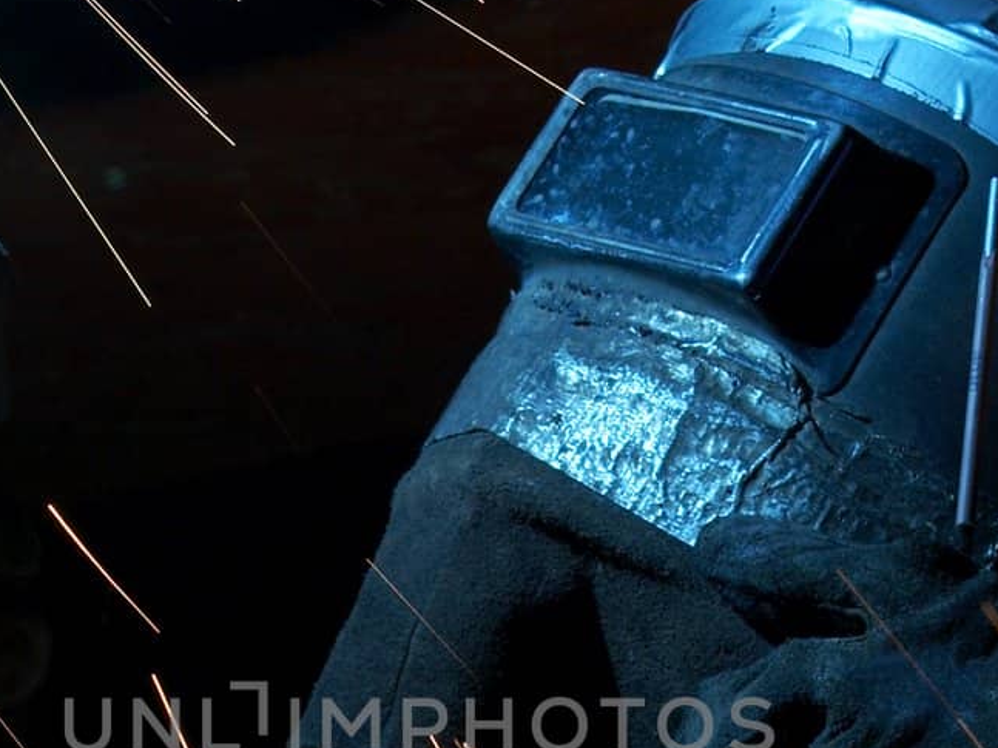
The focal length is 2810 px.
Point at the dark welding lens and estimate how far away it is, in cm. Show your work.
Pixel: (730, 207)
Opposite edges: (532, 168), (909, 242)
Size in pixels = √((909 − 532)² + (242 − 168)²) = 384 px
Physical size ≈ 12.1 cm
Distance from the camera = focal length × physical size / size in pixels = 2810 × 12.1 / 384 = 88.5 cm
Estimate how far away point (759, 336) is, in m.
0.891
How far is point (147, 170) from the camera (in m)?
1.138
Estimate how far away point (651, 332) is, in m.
0.902
